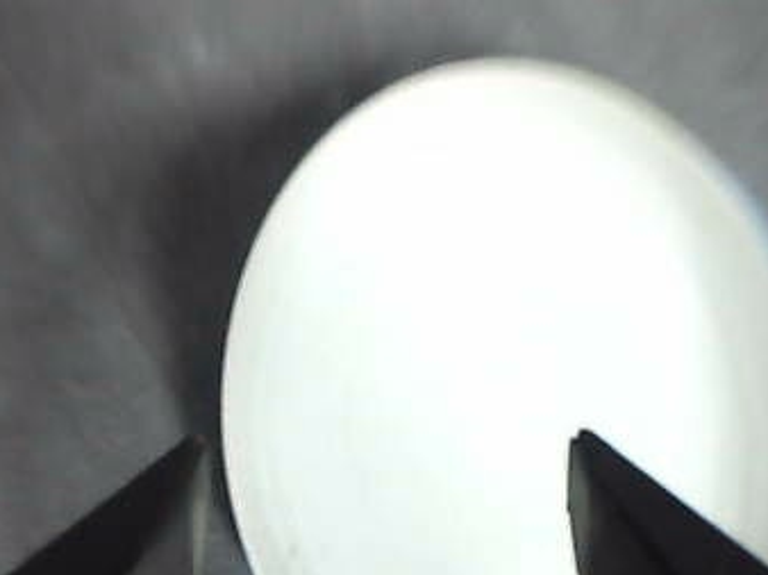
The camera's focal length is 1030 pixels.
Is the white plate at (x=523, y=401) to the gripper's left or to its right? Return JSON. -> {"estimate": "right"}
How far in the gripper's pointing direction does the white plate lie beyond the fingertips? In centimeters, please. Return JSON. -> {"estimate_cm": 17.1}
